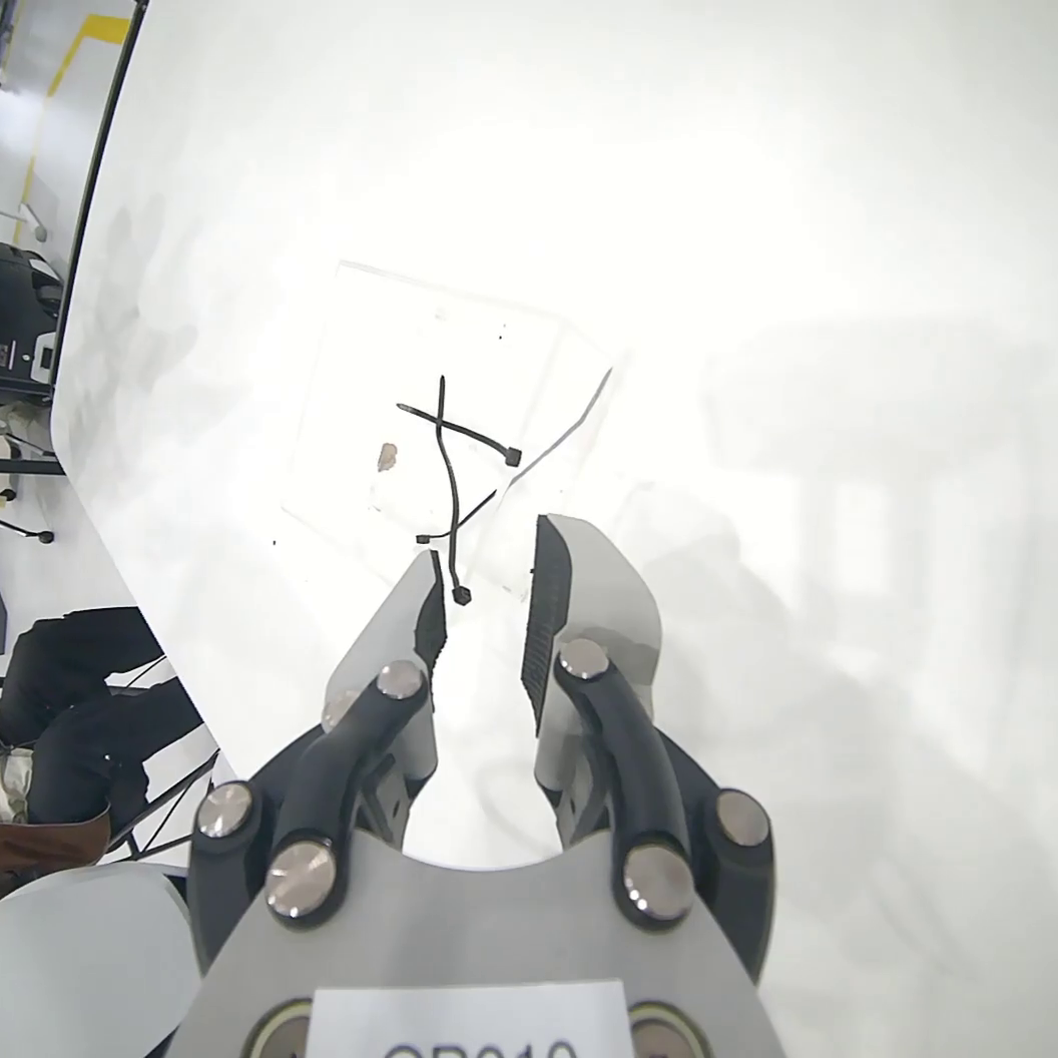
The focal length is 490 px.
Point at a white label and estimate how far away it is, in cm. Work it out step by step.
Location: (581, 1019)
Opposite edges: (313, 1019), (627, 1019)
Apparent size = 627 - 313 = 314 px
Physical size: about 3.8 cm
Depth = focal length * physical size / apparent size = 490 * 3.8 / 314 = 5.9 cm
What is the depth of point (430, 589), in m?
0.110
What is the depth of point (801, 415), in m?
0.132
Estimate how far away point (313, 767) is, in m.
0.072
